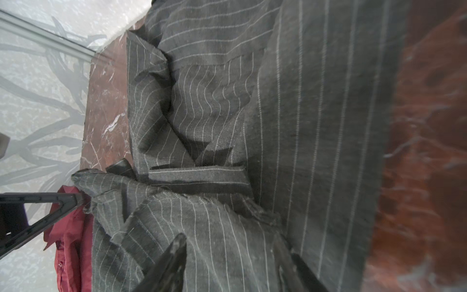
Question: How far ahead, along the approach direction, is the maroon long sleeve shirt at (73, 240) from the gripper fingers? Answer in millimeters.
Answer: 160 millimetres or so.

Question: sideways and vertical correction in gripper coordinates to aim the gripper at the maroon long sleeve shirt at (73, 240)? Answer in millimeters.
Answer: The sideways and vertical offset from the gripper's axis to the maroon long sleeve shirt at (73, 240) is 312 millimetres left and 222 millimetres down.

